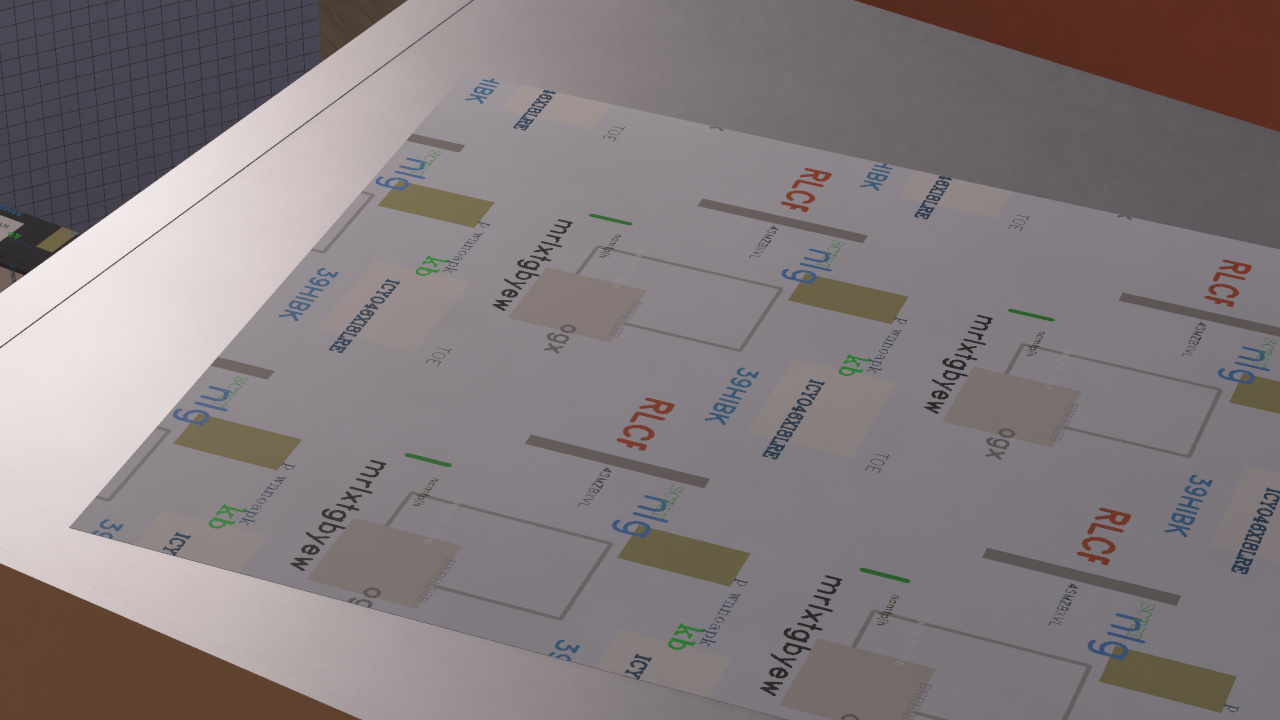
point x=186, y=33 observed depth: 198.6 cm
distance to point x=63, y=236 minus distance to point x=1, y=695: 80.4 cm
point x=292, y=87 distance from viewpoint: 95.3 cm
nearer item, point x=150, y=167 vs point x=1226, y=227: point x=1226, y=227
